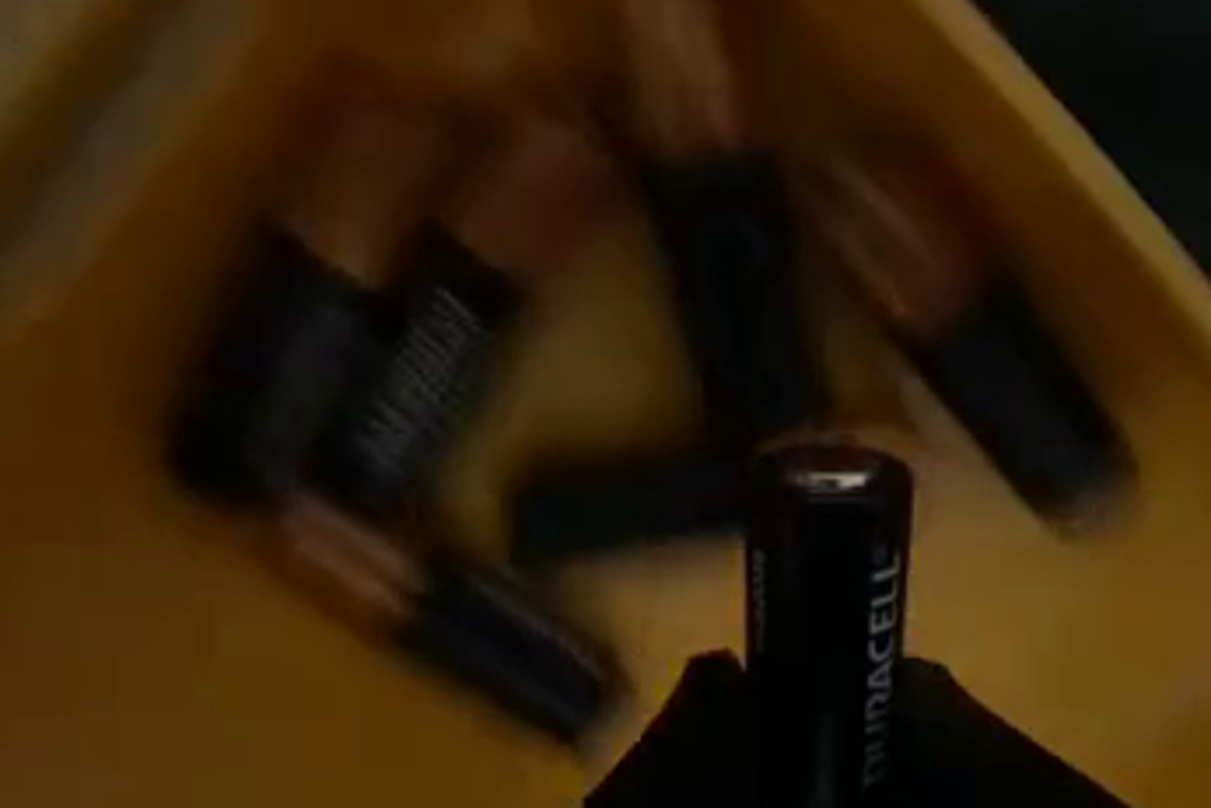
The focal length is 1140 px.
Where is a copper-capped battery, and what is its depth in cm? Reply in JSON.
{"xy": [831, 487], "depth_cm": 8.2}
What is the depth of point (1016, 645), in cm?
14.9
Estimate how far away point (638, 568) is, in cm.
14.0
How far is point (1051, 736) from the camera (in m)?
0.155
